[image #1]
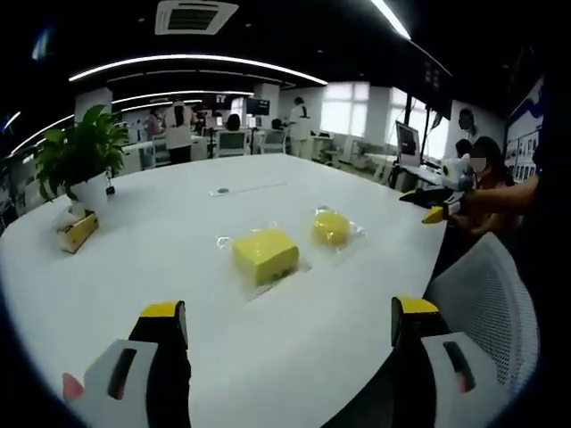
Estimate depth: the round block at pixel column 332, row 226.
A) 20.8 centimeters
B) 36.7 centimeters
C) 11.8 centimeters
B) 36.7 centimeters
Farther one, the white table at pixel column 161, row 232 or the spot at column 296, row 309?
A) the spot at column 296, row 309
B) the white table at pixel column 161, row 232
B) the white table at pixel column 161, row 232
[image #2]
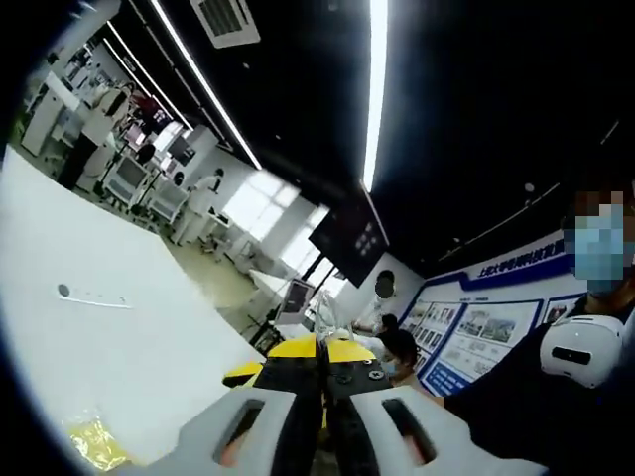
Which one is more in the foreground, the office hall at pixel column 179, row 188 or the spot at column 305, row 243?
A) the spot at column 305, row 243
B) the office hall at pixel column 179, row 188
B) the office hall at pixel column 179, row 188
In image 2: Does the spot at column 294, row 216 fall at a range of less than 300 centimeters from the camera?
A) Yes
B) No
B) No
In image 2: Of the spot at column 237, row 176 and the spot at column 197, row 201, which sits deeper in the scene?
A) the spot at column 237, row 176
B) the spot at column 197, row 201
A) the spot at column 237, row 176
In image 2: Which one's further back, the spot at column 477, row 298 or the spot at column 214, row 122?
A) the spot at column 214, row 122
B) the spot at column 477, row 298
A) the spot at column 214, row 122
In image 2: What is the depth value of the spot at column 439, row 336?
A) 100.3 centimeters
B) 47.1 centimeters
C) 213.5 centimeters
C) 213.5 centimeters
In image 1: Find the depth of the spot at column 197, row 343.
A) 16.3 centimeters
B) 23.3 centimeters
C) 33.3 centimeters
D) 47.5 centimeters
A) 16.3 centimeters
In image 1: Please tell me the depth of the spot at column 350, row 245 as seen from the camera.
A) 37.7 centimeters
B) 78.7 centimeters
A) 37.7 centimeters
